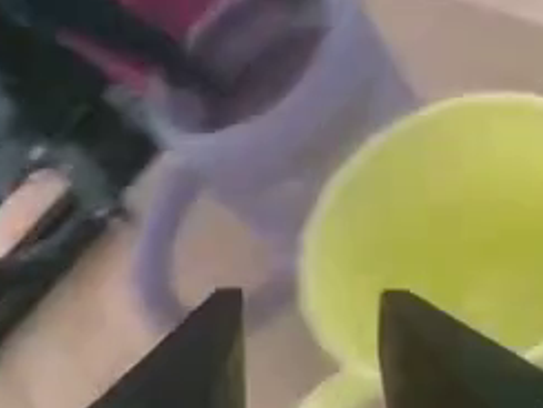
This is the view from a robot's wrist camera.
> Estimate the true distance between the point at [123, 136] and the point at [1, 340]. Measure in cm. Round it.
23cm
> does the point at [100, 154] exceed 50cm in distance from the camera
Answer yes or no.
Yes
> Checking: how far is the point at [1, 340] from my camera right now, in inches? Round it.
27in
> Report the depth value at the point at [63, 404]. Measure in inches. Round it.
23in
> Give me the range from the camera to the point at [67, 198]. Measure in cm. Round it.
71cm
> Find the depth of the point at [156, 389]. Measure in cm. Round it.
7cm
